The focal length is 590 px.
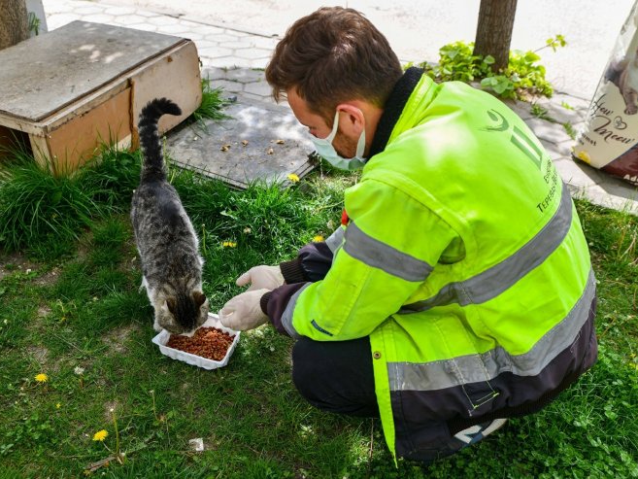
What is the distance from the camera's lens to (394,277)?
5.98 ft

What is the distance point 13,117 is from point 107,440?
80.0 inches

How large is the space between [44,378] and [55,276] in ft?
2.82

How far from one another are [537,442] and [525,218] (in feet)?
4.03

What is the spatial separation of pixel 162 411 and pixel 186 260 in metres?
0.75

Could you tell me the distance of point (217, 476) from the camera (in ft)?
7.96

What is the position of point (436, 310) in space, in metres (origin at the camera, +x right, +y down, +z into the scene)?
(0.40, 0.24, 2.04)

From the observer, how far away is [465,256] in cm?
181

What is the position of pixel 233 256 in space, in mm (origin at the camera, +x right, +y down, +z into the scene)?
(-502, 103, 3477)

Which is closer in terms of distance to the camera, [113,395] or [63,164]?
[113,395]

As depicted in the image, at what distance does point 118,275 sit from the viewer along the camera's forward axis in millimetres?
3365

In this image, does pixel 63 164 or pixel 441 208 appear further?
pixel 63 164

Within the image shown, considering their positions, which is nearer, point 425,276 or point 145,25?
point 425,276

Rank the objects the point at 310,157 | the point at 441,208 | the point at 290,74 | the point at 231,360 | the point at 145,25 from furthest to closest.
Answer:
the point at 145,25 → the point at 310,157 → the point at 231,360 → the point at 290,74 → the point at 441,208

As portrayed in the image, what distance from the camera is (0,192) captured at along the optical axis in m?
3.52

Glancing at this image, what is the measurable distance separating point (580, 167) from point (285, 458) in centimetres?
326

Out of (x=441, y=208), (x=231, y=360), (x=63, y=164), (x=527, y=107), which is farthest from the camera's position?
(x=527, y=107)

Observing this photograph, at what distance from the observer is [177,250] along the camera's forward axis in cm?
301

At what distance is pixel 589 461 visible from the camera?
250 centimetres

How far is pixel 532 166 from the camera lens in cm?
187

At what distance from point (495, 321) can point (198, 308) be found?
144cm

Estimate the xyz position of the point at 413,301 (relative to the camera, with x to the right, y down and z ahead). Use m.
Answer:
(0.32, 0.21, 2.04)

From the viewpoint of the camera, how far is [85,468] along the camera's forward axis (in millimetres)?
2416
